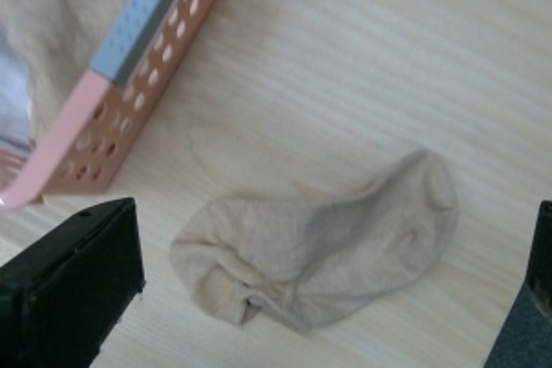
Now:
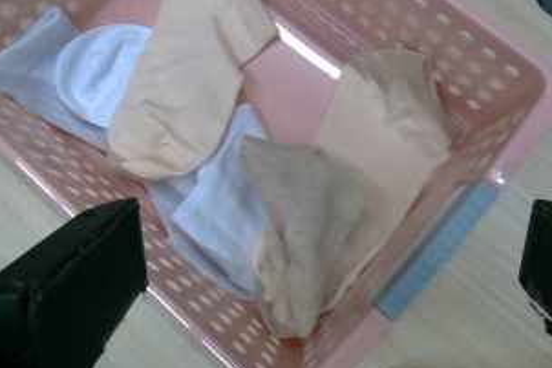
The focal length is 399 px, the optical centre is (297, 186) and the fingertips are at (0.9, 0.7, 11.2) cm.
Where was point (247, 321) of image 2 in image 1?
[12, 166]
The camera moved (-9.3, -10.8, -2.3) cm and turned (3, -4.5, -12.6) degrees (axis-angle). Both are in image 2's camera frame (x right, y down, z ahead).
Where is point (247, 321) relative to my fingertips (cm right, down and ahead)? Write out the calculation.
Same point in image 1: (12, 166)
Lens distortion: small
Corrected for the turn = (12, 166) rotated by (-3, 4.5, 12.6) degrees = (66, 132)
Disparity in y = 132 - 321 = -189 px
Pixels from centre = 132 - 186 = -54 px
Depth = (focal length · move down - pixels from centre · move ahead) / disparity = (399 · (-10.8) - (-54) · (-2.3)) / (-189) = (-4309.2 - 124.2) / (-189) = -4433.4 / (-189) = 23.5 cm
Right of the camera = (x - centre x) · depth / focal length = (247 - 297) · 23.5 / 399 = -2.9 cm
Down from the camera = (y - centre y) · depth / focal length = (321 - 186) · 23.5 / 399 = 8.0 cm
Offset = (right, down, depth) - fingertips = (-2.9, 8.0, 23.5) - (0.9, 0.7, 11.2) = (-3.8, 7.3, 12.3) cm
Is that point where the fingertips would close? no
